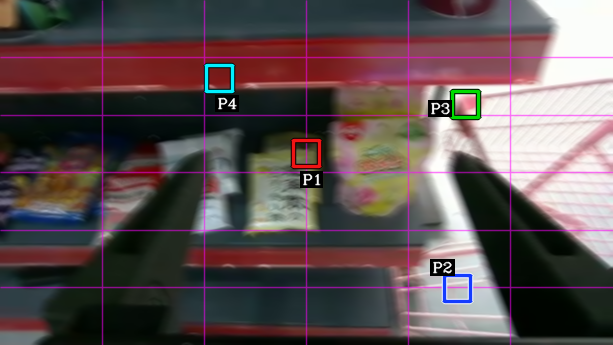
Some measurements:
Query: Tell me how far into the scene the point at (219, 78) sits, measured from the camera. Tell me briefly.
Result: I'd estimate 273 millimetres.
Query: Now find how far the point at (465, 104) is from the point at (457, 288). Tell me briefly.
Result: It's about 813 millimetres.
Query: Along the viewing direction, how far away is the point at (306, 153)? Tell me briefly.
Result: Depth: 688 millimetres.
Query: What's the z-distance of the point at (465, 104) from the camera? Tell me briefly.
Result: Estimated at 517 millimetres.
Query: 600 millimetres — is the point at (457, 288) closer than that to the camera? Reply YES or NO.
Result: NO
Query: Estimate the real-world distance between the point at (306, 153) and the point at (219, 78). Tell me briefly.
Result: It comes to 426 millimetres.
